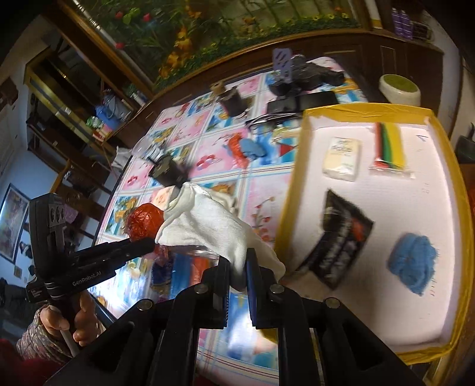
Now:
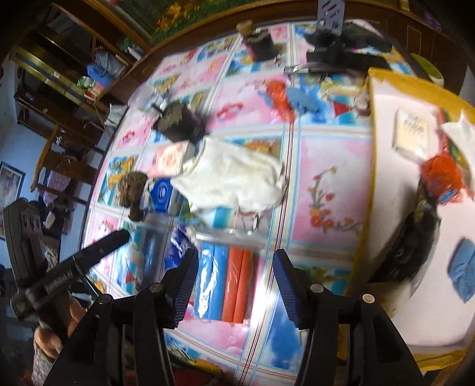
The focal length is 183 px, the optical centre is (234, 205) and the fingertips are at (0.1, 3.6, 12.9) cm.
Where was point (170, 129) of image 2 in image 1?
[161, 176]
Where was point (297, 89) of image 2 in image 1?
[251, 140]
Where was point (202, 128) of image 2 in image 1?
[185, 175]
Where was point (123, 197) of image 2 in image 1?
[127, 226]
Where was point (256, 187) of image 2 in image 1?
[212, 217]
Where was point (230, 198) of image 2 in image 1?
[196, 226]
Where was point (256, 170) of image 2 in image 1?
[216, 206]
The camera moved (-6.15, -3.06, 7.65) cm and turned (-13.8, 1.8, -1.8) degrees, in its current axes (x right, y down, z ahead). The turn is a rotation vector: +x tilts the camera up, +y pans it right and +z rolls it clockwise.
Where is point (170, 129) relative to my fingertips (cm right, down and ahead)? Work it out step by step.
In image 1: (161, 176)
Lens distortion: significant, but it mostly cancels in the depth
Corrected for the turn = (161, 176) rotated by (13.8, -1.8, 1.8) degrees = (150, 125)
Parallax in x = 150 - 170 = -20 px
Pixels from centre = 150 - 234 = -84 px
Depth = (focal length * move right - pixels from centre * move ahead) / parallax = (183 * (-6.15) - (-84) * 7.65) / (-20) = (-1125.45 - (-642.6)) / (-20) = -482.85 / (-20) = 24.1 cm
Right of the camera ~ -9.4 cm
Down from the camera ~ -11.2 cm
Offset = (right, down, depth) - fingertips = (-9.4, -11.2, 24.1) - (0.1, 3.6, 12.9) = (-9.5, -14.8, 11.2) cm
Would the fingertips close on that exact spot? no
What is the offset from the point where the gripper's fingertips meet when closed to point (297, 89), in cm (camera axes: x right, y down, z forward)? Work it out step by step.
In image 1: (251, 140)
Lens distortion: too large to triangulate
Depth by eye ~ 19.0 cm
Right of the camera ~ 8.0 cm
Down from the camera ~ -14.8 cm
Offset = (right, down, depth) - fingertips = (8.0, -14.8, 19.0) - (0.1, 3.6, 12.9) = (7.9, -18.4, 6.1) cm
Would the fingertips close on that exact spot? no
